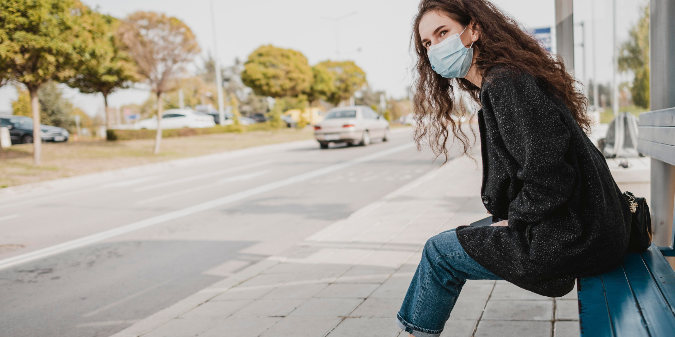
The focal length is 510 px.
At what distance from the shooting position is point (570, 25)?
155 inches

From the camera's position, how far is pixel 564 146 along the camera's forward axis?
161cm

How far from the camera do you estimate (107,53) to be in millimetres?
17266

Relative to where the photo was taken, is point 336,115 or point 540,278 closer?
point 540,278

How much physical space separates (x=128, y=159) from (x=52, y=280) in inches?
509

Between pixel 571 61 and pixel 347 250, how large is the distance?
2455 mm

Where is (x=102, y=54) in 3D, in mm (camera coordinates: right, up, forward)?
(-7614, 3695, 16719)

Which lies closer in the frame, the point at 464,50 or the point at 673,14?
the point at 464,50

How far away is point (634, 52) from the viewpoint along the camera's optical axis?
694 centimetres

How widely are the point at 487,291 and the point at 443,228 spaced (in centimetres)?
193

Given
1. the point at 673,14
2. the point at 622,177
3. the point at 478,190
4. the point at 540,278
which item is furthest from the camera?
the point at 478,190

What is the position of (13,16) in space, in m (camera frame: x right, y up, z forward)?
(-8.02, 3.77, 12.77)

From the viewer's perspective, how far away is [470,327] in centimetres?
266

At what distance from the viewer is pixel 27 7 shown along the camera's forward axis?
13031 mm

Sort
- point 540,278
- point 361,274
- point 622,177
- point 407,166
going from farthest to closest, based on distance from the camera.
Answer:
point 407,166, point 622,177, point 361,274, point 540,278

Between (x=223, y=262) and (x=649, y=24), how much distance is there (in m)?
3.99

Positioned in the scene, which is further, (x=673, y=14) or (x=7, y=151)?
(x=7, y=151)

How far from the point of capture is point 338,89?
51875 mm

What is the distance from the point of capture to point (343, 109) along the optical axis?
20.1m

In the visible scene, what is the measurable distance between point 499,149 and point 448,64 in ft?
1.72

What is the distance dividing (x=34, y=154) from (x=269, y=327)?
48.2ft

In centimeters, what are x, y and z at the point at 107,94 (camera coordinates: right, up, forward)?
(-1119, 362, 2500)

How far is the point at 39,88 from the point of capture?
14.9 metres
